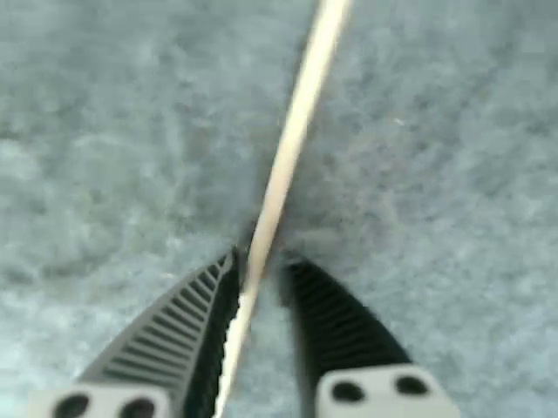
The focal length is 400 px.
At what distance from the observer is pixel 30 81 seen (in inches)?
3.78

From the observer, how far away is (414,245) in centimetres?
11.3

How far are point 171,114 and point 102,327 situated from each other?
75mm

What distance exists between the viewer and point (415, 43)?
0.298 ft

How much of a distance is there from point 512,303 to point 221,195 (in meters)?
0.093

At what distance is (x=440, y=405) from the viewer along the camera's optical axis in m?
0.070

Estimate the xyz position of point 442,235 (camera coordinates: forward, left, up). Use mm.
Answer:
(112, -48, -8)

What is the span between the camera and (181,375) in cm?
8.1

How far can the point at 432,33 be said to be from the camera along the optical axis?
90 mm

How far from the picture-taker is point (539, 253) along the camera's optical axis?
114mm

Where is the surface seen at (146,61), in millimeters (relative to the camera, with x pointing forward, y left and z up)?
(93, 29, 34)

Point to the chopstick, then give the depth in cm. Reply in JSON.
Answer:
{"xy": [288, 157], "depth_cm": 10.3}

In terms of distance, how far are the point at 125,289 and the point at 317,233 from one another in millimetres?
61

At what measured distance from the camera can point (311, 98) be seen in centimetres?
9.7

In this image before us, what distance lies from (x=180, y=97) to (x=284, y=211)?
1.58 inches
